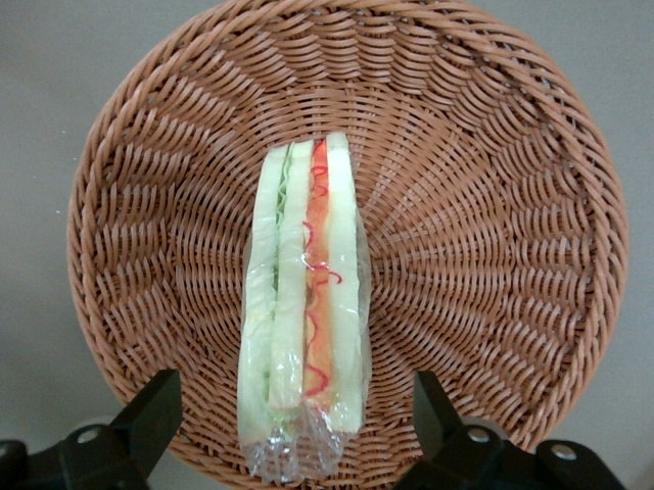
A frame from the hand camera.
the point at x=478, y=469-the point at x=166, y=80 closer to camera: the point at x=478, y=469
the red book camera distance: not visible
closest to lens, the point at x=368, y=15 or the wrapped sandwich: the wrapped sandwich
